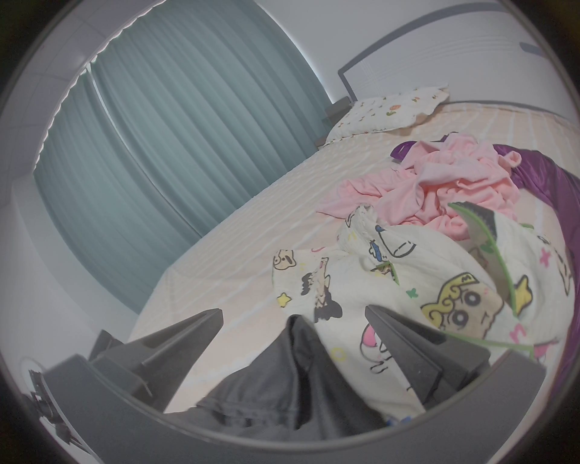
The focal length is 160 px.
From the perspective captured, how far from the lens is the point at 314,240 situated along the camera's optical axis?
282mm

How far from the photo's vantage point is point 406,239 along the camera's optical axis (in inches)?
3.34

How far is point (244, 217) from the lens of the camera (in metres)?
0.74

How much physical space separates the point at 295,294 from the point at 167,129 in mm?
1531

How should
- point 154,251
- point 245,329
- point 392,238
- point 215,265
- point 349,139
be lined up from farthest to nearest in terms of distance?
point 154,251 > point 349,139 > point 215,265 > point 245,329 > point 392,238

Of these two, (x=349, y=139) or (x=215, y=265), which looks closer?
(x=215, y=265)

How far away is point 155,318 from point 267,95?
1637mm

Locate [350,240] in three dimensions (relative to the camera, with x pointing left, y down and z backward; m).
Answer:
(-0.059, 0.008, -0.146)

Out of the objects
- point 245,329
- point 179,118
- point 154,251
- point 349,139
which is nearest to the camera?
point 245,329

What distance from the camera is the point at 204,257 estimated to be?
0.64m

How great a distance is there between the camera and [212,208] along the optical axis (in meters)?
1.27

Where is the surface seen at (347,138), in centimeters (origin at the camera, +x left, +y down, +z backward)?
(-32.0, -52.1, -75.5)

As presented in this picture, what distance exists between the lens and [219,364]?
0.599 feet

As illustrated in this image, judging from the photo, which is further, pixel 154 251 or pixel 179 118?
pixel 154 251

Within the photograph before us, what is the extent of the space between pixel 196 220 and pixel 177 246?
361 millimetres

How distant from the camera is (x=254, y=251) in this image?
15.52 inches

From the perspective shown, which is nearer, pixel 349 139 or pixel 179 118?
pixel 349 139

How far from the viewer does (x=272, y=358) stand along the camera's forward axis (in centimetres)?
14.6

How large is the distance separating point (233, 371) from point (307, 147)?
1529mm

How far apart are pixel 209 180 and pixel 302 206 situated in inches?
42.96

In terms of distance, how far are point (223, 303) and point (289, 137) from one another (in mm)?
1360

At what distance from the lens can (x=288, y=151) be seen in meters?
1.28

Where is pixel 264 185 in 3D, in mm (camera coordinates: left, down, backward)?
(222, -416, -1329)
